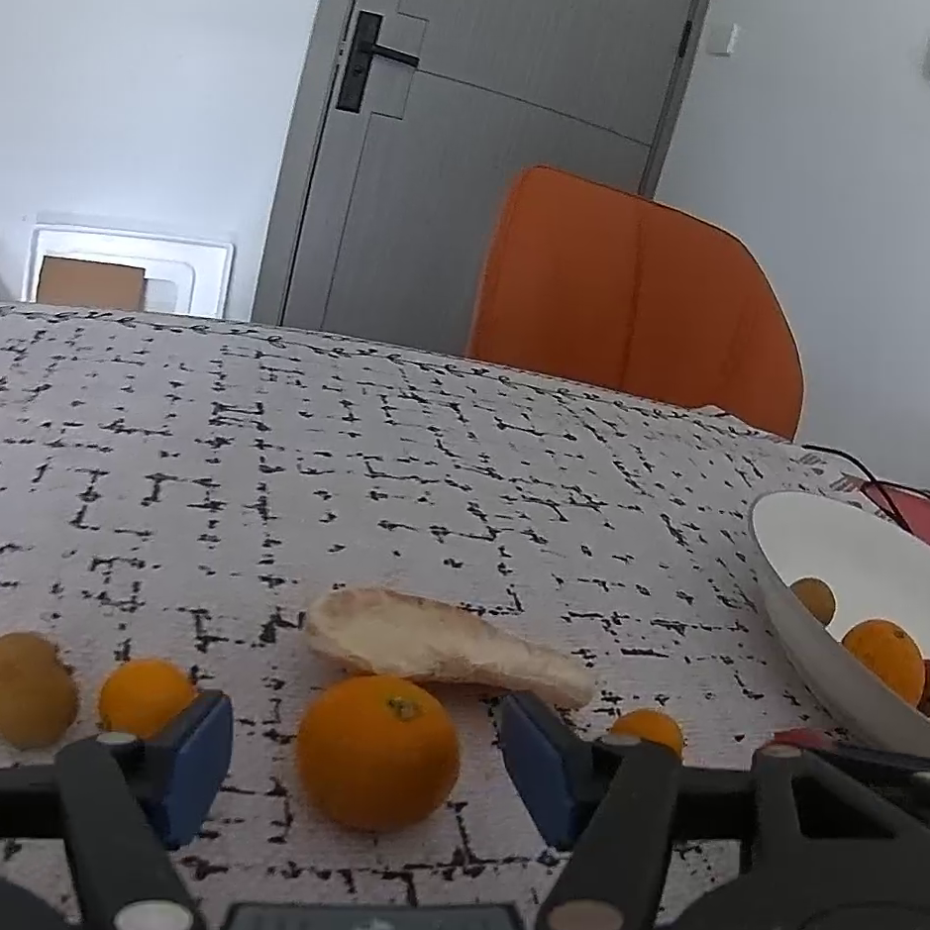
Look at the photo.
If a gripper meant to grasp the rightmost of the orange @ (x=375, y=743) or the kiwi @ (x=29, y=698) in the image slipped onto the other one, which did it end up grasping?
the kiwi
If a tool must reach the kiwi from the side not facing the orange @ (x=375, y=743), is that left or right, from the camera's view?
left
